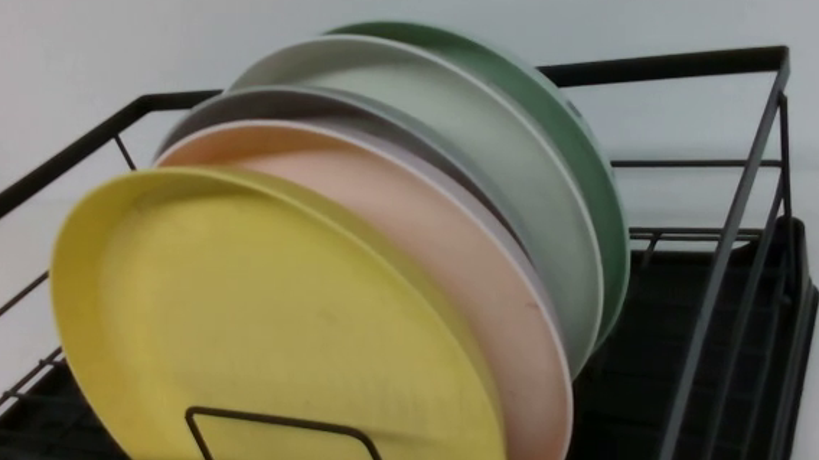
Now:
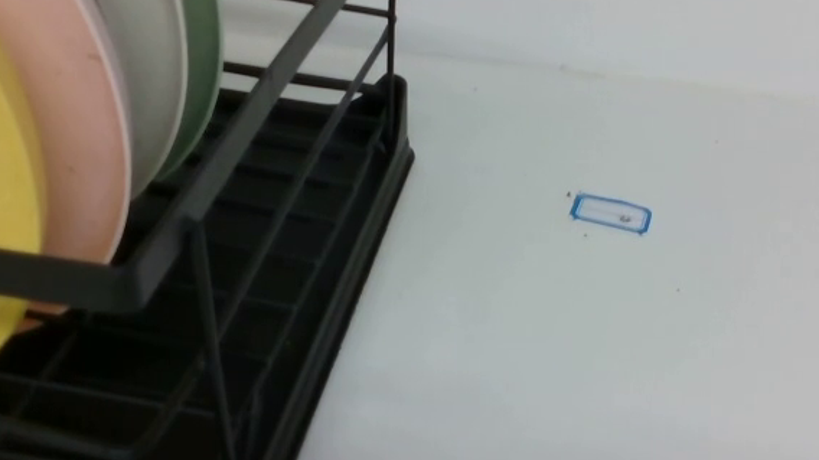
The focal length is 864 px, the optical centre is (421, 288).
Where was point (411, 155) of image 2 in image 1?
[816, 293]
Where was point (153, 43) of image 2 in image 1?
[571, 266]
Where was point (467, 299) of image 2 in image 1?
out of view
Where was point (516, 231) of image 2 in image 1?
out of view
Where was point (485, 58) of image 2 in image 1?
out of view
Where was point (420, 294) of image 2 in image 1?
out of view
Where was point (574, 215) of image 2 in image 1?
out of view
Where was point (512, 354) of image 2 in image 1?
out of view
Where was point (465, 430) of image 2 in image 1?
out of view
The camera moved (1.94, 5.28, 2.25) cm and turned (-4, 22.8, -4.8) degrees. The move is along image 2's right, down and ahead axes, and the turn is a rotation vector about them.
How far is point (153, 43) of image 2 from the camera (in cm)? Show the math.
In image 1: (571, 266)
Lens distortion: small
With the camera's turn undone = (571, 266) rotated by (4, -22.8, 4.8) degrees = (226, 202)
Parallax in y = 202 - 43 = 159 px
Pixels from centre = 202 - 288 = -86 px
Depth = (focal length * move down - pixels from centre * move ahead) / parallax = (864 * 5.28 - (-86) * 2.25) / 159 = (4561.92 - (-193.5)) / 159 = 4755.42 / 159 = 29.9 cm
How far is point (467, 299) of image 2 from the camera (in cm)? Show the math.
In image 1: out of view, so can't triangulate
Depth: about 38.8 cm
